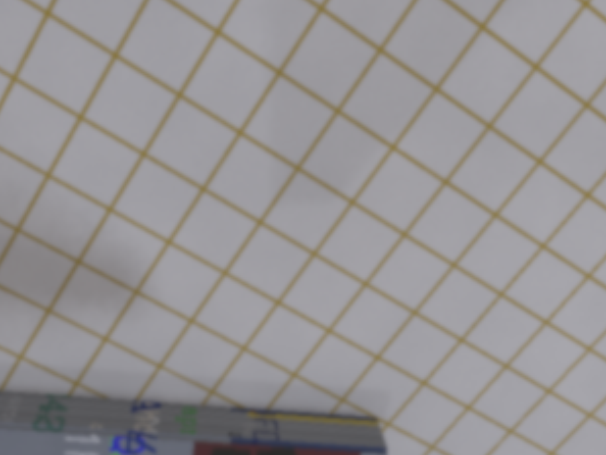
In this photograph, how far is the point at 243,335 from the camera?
5.87 inches

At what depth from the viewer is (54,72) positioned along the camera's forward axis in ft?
0.396

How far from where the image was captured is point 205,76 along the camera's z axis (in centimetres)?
12.5

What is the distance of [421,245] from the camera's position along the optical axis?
146mm

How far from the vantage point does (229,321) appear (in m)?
0.147

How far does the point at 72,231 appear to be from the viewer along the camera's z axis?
0.134 metres

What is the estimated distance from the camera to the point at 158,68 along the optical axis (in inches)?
4.85
